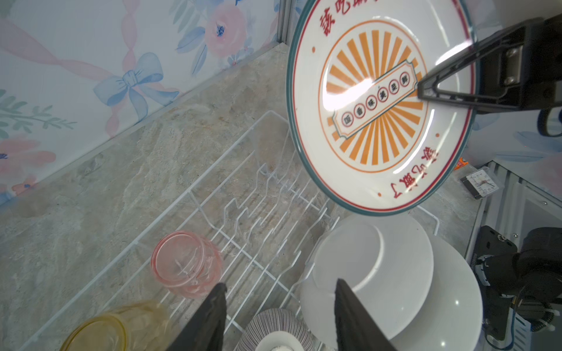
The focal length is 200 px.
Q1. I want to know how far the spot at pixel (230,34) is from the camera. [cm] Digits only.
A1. 55

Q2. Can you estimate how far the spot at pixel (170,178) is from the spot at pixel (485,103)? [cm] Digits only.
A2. 47

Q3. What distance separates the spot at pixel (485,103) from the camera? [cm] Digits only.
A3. 18

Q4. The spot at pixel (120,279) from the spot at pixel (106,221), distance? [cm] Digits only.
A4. 10

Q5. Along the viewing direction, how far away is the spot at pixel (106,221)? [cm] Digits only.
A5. 36

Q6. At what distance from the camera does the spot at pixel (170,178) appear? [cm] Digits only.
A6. 41

